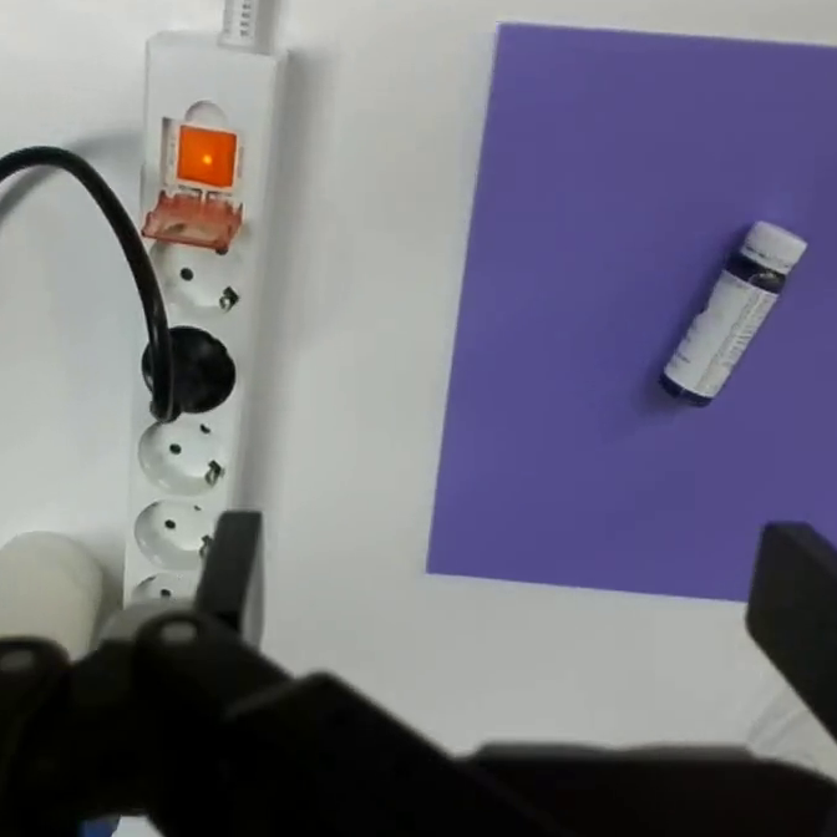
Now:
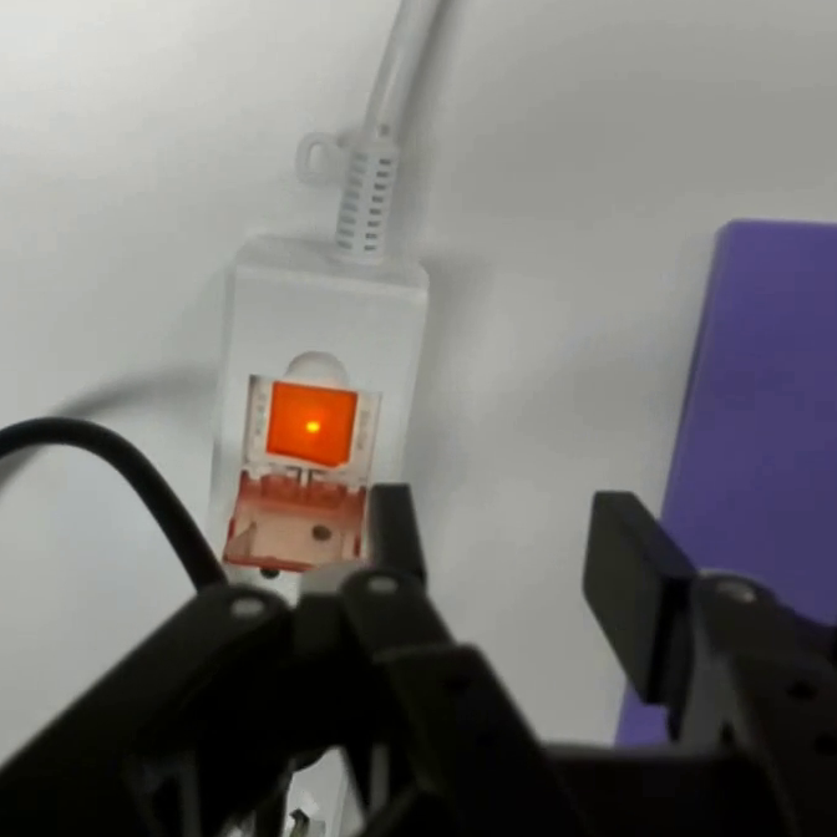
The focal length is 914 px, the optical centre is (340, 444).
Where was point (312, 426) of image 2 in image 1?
[206, 159]
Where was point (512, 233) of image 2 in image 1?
[351, 28]
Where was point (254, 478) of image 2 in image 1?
[169, 196]
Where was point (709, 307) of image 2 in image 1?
[491, 86]
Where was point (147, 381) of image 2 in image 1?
[100, 135]
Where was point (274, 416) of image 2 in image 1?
[181, 151]
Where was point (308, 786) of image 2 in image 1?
[215, 434]
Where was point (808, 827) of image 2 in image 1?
on the gripper
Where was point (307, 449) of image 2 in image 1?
[204, 175]
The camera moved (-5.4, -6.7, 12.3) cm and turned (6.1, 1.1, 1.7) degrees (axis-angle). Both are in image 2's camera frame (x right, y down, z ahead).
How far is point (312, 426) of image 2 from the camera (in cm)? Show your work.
Same point in image 1: (206, 159)
Lens distortion: small
With the camera's turn undone = (206, 159) rotated by (-6.1, -1.1, -1.7) degrees = (185, 266)
Disparity in y = 266 - 426 = -160 px
Pixels from centre = 266 - 444 = -178 px
Depth = (focal length · move down - pixels from centre · move ahead) / disparity = (914 · (-6.7) - (-178) · 12.3) / (-160) = (-6123.8 - (-2189.4)) / (-160) = -3934.4 / (-160) = 24.6 cm
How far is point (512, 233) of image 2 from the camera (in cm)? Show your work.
Same point in image 1: (351, 28)
Lens distortion: small
With the camera's turn undone = (351, 28) rotated by (-6.1, -1.1, -1.7) degrees = (323, 141)
Disparity in x = 323 - 512 = -189 px
Pixels from centre = 323 - 340 = -17 px
Depth = (focal length · move right - pixels from centre · move ahead) / disparity = (914 · (-5.4) - (-17) · 12.3) / (-189) = (-4935.6 - (-209.1)) / (-189) = -4726.5 / (-189) = 25.0 cm
